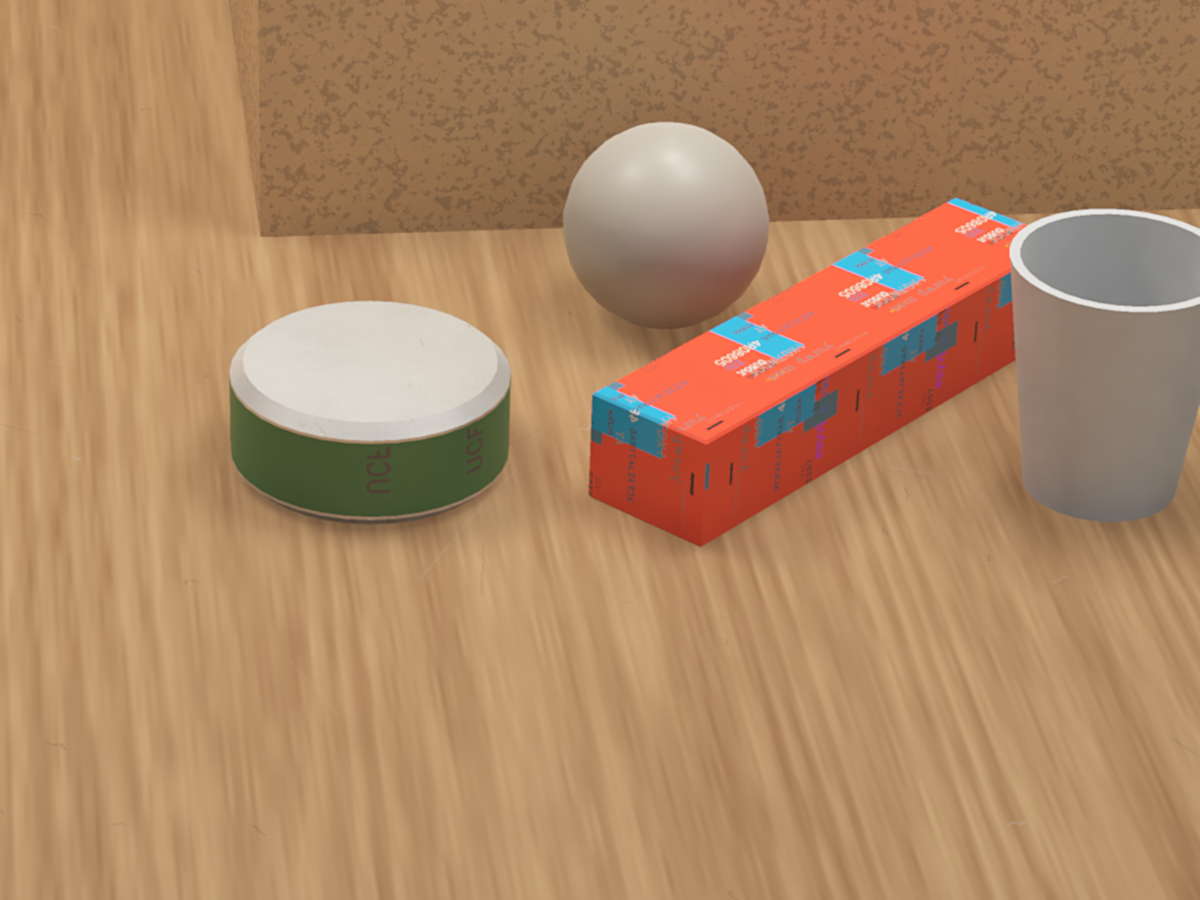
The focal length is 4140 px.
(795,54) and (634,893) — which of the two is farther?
(795,54)

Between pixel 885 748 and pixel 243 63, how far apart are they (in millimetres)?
448

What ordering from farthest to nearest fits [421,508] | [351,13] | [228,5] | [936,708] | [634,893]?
[228,5]
[351,13]
[421,508]
[936,708]
[634,893]

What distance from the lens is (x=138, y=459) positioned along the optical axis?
126.5 centimetres

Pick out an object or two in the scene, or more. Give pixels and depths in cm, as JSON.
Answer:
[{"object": "ball", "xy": [666, 225], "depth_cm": 130.8}, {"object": "cup", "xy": [1105, 359], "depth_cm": 121.6}]

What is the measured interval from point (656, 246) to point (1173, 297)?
6.49 inches

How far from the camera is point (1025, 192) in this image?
1.429 metres

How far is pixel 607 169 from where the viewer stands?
51.94 inches

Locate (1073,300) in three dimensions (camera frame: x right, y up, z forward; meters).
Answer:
(0.138, 0.044, 1.209)

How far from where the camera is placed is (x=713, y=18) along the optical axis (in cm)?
138.1

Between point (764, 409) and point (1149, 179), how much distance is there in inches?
10.23

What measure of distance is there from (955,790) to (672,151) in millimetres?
279

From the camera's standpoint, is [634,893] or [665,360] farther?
[665,360]

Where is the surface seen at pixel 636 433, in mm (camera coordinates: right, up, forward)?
(11, 5, 1229)

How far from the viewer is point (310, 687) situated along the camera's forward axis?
115.7 cm

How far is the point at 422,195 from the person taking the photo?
55.08 inches

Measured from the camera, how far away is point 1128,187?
56.42 inches

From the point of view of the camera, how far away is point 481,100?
1.384 metres
